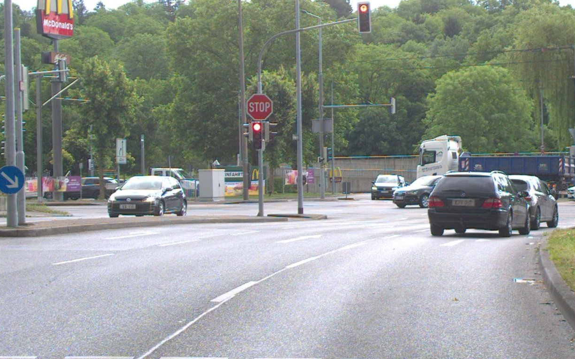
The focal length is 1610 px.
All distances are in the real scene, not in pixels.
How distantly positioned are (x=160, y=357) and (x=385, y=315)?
12.6ft

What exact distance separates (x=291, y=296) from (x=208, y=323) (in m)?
3.14

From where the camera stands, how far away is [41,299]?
16.9 m

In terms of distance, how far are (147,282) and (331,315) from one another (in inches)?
169

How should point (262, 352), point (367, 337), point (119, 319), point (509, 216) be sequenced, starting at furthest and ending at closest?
point (509, 216), point (119, 319), point (367, 337), point (262, 352)

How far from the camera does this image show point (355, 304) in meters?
16.7

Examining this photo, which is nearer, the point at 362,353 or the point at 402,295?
the point at 362,353

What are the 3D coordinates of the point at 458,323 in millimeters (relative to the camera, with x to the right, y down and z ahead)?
(1596, 1336, 14982)

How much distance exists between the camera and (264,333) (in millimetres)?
13791

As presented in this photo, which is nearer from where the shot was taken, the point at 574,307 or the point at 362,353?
the point at 362,353

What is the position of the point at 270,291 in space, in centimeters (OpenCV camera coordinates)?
(-19, 125, 1807)

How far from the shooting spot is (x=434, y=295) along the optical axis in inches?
711

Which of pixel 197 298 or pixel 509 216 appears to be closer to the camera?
pixel 197 298

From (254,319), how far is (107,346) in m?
2.51

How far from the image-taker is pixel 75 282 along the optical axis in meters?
19.1

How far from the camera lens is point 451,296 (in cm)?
1793

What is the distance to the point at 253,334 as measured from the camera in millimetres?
13755

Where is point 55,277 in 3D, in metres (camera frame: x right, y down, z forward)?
(-2.87, 1.21, 19.99)

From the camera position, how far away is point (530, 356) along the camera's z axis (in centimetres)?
1263

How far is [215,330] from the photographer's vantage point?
14.1 metres

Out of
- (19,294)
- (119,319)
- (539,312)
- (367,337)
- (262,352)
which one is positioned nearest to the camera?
(262,352)

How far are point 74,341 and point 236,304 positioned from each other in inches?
150

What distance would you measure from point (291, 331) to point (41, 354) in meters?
2.63
